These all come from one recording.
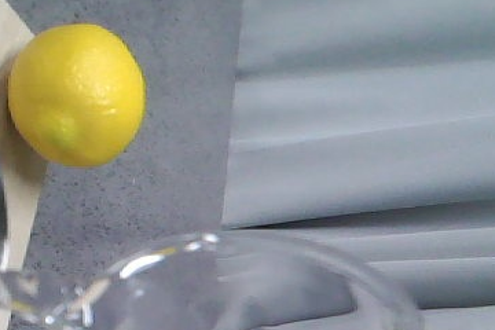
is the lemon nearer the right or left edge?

left

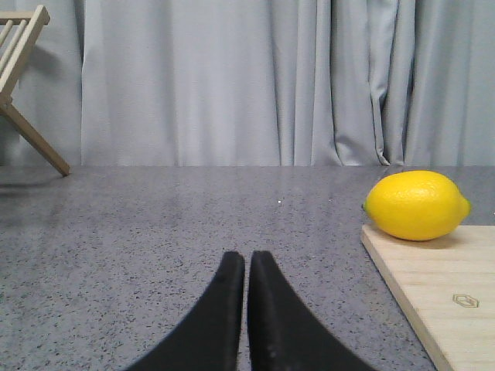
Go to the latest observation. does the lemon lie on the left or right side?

right

